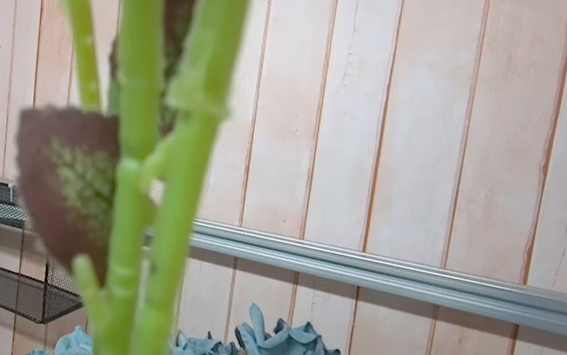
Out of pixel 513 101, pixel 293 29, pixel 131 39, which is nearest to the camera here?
pixel 131 39

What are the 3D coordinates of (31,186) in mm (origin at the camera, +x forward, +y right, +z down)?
(62, -34, 1)

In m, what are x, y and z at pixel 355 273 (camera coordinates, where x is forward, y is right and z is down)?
(0.578, 0.066, 0.094)

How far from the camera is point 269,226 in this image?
25.34 inches

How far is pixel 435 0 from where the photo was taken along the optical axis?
0.61 m

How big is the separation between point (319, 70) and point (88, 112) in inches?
22.87

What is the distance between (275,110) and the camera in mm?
641

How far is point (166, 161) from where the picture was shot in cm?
5.9

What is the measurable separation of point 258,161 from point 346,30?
171 mm

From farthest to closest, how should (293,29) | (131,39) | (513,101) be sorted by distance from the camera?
(293,29), (513,101), (131,39)

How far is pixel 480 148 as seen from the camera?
602 millimetres

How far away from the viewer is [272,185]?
0.64 meters

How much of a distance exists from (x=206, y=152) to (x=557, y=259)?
59.3cm

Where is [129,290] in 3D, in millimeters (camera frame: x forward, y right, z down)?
(64, -20, 14)

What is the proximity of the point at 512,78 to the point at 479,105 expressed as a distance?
0.113 feet

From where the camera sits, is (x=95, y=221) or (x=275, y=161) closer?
(x=95, y=221)

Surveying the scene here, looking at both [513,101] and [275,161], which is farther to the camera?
[275,161]

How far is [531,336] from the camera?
1.966 feet

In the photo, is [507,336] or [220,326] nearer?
[507,336]

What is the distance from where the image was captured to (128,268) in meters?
0.06

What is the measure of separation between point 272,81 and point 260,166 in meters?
0.10

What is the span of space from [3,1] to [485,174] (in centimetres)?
68.8

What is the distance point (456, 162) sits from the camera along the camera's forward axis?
23.89 inches
